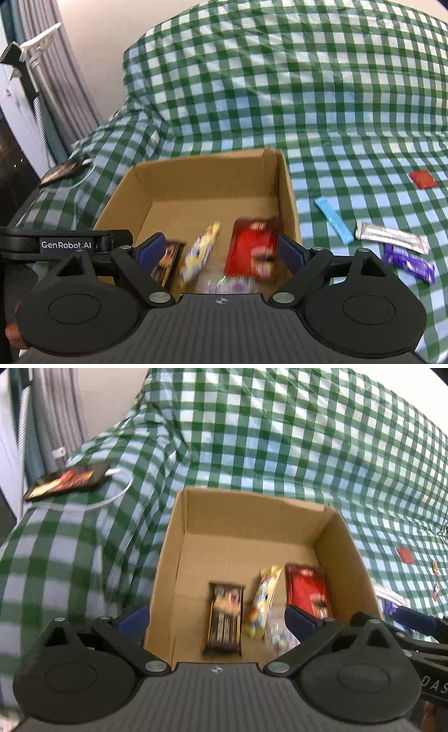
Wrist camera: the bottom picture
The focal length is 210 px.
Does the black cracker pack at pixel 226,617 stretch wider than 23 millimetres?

Yes

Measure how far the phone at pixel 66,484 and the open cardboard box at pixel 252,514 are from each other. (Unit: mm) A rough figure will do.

About 314 millimetres

